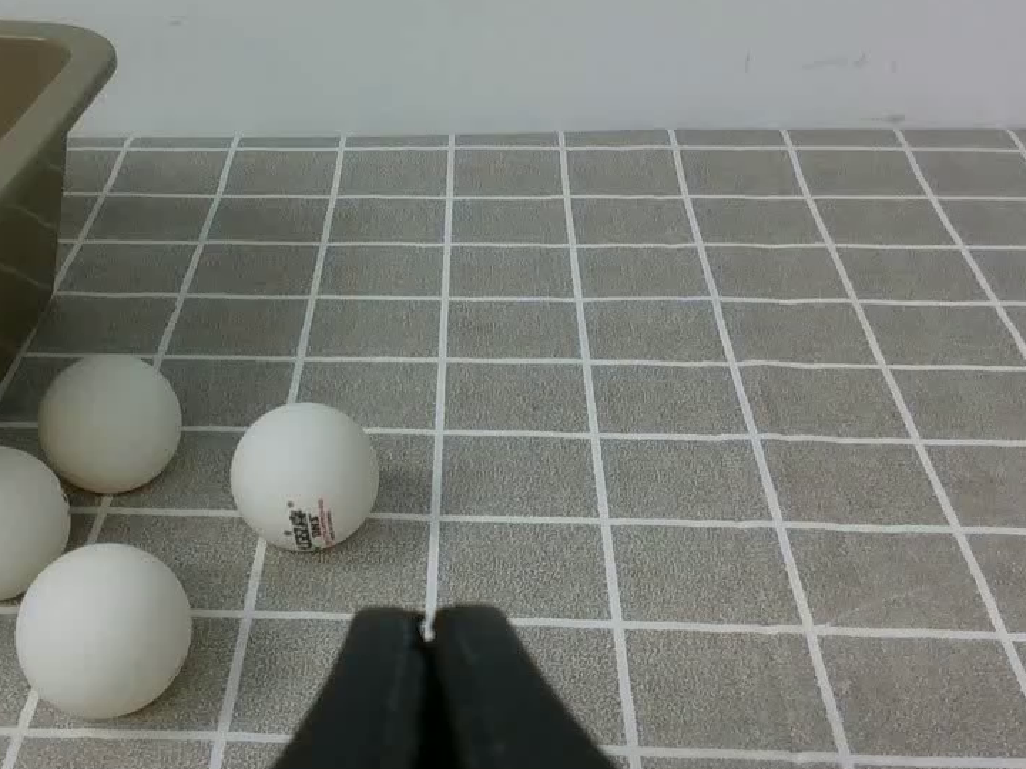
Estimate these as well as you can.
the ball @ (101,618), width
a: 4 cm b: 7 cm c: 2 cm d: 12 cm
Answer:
a
